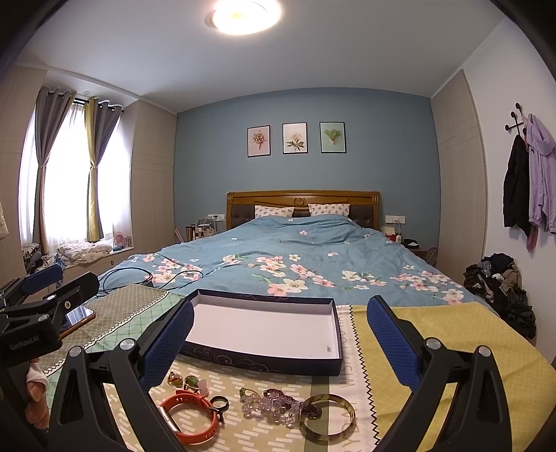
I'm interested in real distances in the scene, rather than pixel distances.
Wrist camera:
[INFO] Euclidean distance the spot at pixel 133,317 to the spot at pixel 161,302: 0.3 ft
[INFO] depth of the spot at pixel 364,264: 3.4 ft
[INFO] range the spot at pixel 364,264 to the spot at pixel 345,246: 1.1 ft
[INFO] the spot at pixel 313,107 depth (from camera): 7.3 ft
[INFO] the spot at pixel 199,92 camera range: 7.0 ft
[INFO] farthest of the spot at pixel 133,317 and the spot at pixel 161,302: The spot at pixel 161,302
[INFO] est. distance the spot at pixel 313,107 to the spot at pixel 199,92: 4.8 ft
